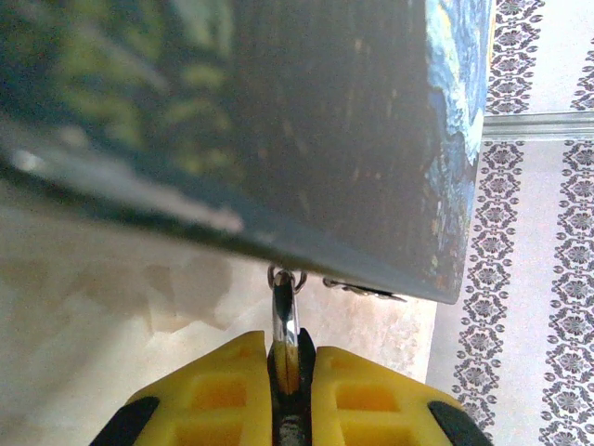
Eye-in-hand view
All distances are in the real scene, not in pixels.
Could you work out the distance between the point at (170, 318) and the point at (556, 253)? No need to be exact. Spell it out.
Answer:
Seventy-two centimetres.
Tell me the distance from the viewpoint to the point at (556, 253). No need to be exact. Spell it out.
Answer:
Sixty-three centimetres.
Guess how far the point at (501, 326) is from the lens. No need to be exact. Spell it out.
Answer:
Sixty-four centimetres.
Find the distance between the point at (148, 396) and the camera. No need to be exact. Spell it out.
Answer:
Six centimetres.
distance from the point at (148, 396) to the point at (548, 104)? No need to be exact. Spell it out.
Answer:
Eighty centimetres.
